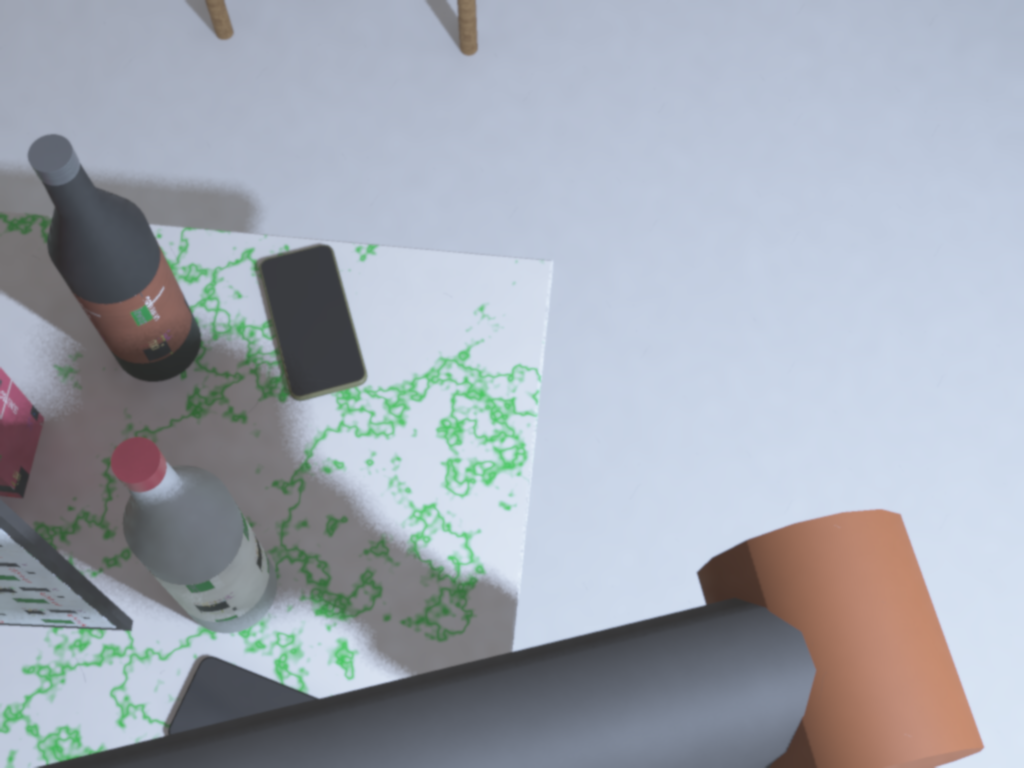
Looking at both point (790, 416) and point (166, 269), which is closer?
point (166, 269)

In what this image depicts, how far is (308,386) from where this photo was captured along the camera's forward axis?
1164 millimetres

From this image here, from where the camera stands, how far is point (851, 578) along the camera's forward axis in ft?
1.94

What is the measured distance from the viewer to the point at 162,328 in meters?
1.10

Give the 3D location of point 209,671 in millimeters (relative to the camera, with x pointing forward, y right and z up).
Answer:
(1068, -238, -226)

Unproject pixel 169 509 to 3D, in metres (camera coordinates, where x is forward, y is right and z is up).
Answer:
(0.873, -0.220, -0.081)

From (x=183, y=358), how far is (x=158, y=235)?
13.8 centimetres

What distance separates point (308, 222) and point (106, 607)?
3.602 ft

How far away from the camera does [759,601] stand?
23.62 inches

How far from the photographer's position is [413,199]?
1.99 metres

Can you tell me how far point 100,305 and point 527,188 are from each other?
40.98 inches

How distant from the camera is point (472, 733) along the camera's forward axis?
53.5cm

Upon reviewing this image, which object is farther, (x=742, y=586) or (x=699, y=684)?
(x=742, y=586)

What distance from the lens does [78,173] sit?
92.9 centimetres

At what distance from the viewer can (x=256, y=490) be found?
1.14 m

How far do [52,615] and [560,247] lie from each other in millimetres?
1123

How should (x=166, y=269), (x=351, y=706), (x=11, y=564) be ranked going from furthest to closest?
(x=166, y=269) → (x=11, y=564) → (x=351, y=706)

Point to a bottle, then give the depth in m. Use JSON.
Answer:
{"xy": [193, 539], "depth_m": 0.902}
